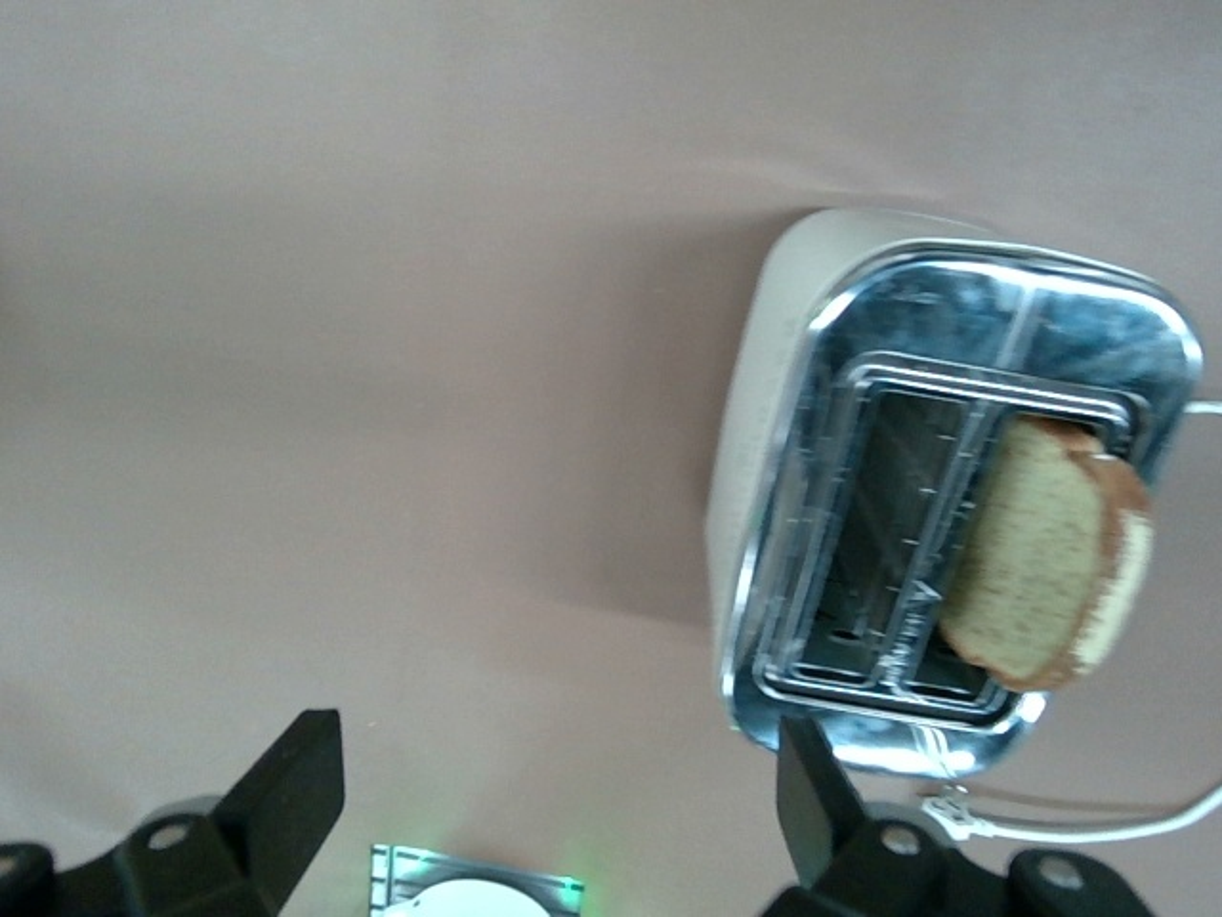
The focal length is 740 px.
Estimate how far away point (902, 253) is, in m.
0.266
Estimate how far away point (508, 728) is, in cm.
59.9
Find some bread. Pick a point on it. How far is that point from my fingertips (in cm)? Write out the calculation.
Where the fingertips would meet: at (567, 730), depth ≈ 16.4 cm
Bread: at (1047, 554), depth ≈ 28.0 cm
Ahead = object depth − fingertip depth = 28.0 − 16.4 = 11.6 cm
Right of the fingertips ≈ 17.5 cm
Down from the fingertips ≈ -2.4 cm
Straight-line distance = √(ahead² + right² + down²) = √(11.6² + 17.5² + (-2.4)²) = 21.1 cm
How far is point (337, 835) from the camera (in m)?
0.665
